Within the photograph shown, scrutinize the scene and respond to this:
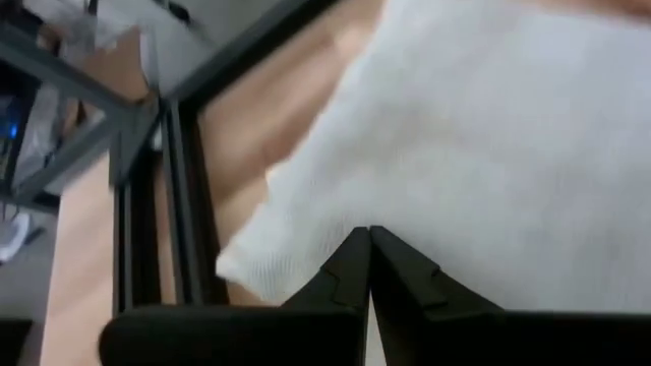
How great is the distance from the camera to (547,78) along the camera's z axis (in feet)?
0.48

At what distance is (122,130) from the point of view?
27.6 centimetres

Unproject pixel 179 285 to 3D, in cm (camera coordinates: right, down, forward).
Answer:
(-8.7, 5.8, 19.3)

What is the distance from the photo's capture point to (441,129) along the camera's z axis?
0.532 ft

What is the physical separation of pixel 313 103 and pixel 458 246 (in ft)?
0.42

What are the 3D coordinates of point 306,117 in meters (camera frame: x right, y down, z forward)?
(-0.014, -0.045, 0.213)

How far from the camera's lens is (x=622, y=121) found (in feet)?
0.41

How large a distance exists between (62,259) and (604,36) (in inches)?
16.25

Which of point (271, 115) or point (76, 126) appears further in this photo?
point (76, 126)

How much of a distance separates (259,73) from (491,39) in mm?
161

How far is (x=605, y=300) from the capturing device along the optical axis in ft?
0.36

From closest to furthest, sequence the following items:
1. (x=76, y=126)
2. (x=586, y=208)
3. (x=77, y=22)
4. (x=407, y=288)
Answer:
(x=407, y=288) < (x=586, y=208) < (x=76, y=126) < (x=77, y=22)

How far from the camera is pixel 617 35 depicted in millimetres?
138

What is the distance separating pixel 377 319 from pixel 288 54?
0.21 m

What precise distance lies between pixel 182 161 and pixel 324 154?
0.11 m

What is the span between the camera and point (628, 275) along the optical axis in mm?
110

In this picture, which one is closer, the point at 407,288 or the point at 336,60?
the point at 407,288

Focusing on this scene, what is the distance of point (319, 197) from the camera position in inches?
6.98

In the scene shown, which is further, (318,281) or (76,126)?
(76,126)

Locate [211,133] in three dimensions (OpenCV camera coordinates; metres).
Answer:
(-0.091, -0.041, 0.256)

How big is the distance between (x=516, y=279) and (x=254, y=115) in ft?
0.62

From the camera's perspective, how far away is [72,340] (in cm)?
24.6

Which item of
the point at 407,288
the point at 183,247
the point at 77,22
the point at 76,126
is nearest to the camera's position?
the point at 407,288
